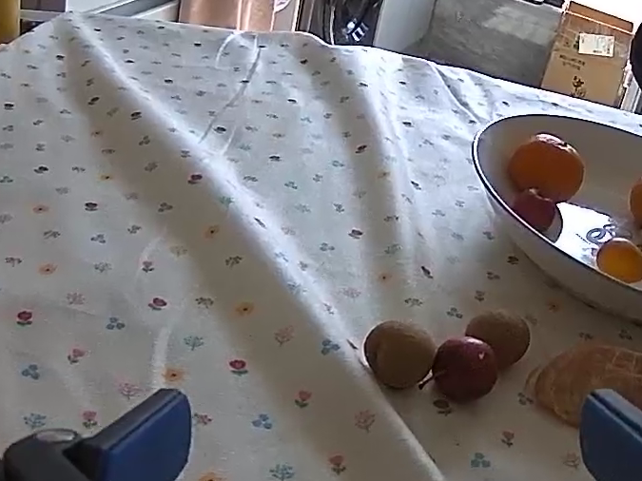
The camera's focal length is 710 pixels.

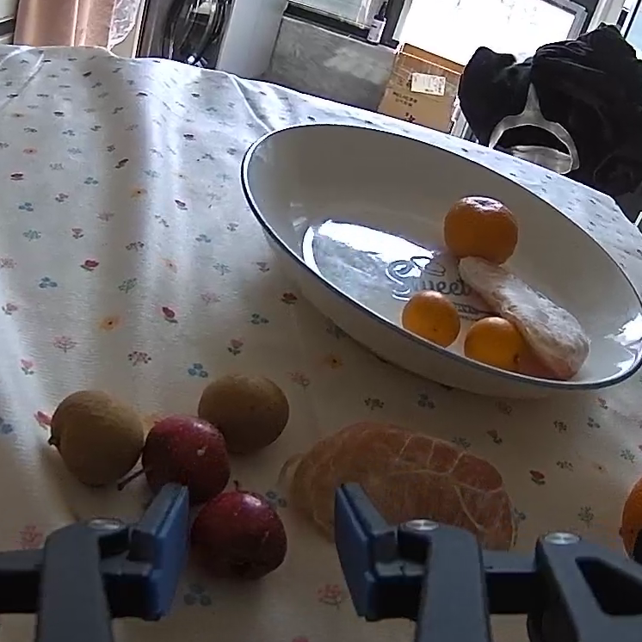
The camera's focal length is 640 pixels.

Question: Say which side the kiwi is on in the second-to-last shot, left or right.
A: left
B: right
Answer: B

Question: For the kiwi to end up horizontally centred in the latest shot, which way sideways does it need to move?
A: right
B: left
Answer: A

